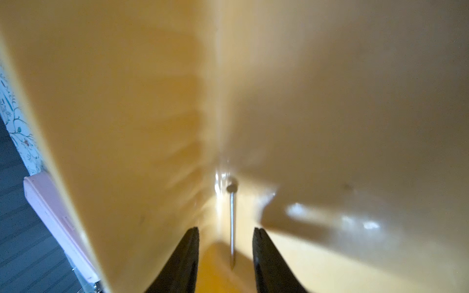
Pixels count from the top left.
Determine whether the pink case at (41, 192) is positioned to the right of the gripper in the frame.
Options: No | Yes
No
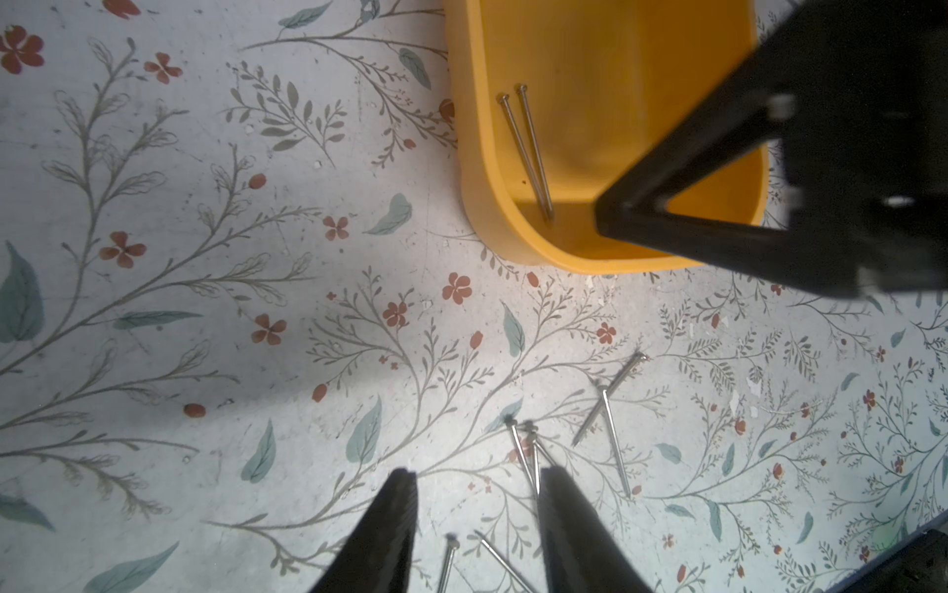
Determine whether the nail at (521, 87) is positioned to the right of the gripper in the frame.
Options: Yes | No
Yes
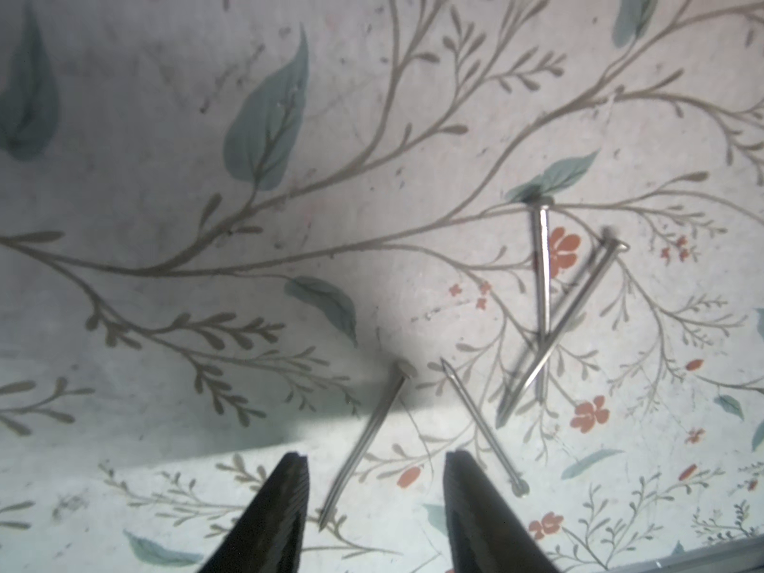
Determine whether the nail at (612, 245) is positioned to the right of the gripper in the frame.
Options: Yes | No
Yes
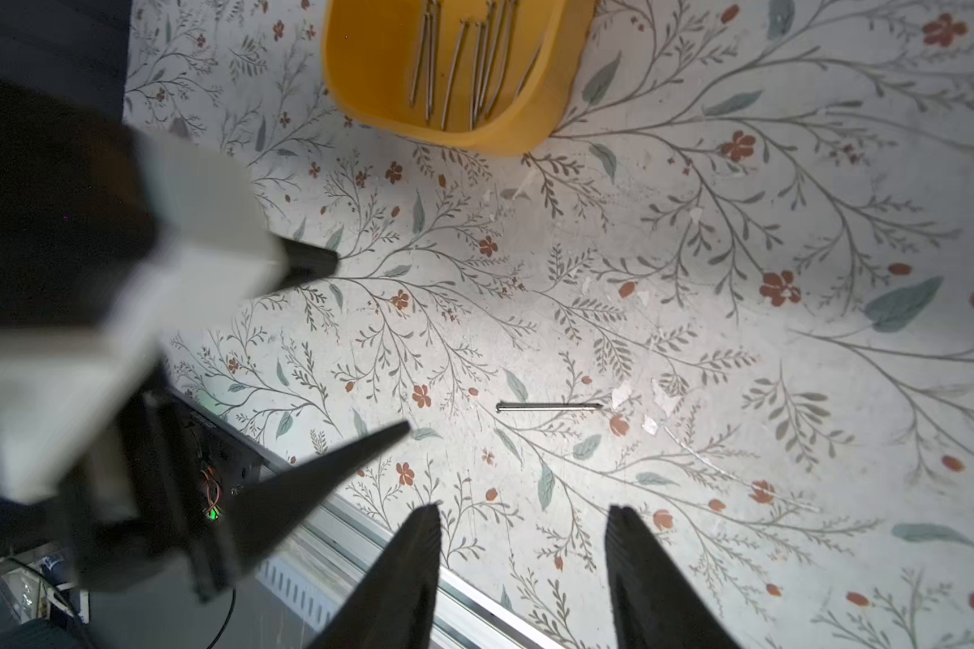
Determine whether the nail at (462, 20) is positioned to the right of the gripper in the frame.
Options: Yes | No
No
